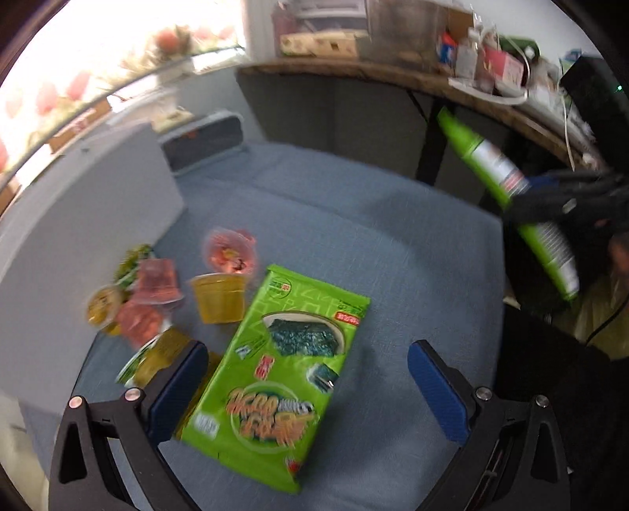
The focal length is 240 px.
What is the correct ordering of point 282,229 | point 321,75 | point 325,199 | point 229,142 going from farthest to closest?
point 321,75, point 229,142, point 325,199, point 282,229

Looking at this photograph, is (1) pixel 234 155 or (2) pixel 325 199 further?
(1) pixel 234 155

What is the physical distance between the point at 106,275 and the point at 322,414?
212 millimetres

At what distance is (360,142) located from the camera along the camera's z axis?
1.164 metres

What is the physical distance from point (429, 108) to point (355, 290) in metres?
0.803

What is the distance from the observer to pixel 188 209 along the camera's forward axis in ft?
0.836

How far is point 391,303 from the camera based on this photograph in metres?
0.177

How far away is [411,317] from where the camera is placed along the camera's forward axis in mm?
169

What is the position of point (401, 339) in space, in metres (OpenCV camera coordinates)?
(0.065, 0.048, 0.159)

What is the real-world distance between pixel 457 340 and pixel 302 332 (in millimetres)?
117

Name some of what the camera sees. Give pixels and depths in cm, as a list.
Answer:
- blue table (393, 220): 22.8 cm

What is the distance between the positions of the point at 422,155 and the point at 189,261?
0.817 m

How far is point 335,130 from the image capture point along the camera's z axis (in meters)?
1.173

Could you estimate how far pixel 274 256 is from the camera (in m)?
0.206

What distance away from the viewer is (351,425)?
0.128m

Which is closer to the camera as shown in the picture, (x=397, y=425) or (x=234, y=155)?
(x=397, y=425)

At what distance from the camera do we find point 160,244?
22.5 cm

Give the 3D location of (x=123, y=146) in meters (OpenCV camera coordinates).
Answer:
(-0.163, -0.110, 0.142)
